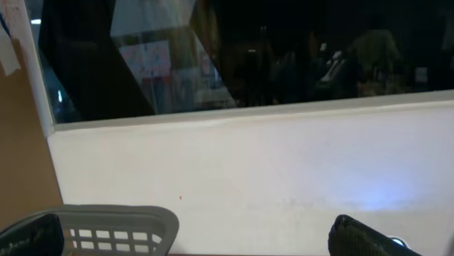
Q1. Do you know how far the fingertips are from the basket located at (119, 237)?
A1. Roughly 0.431 m

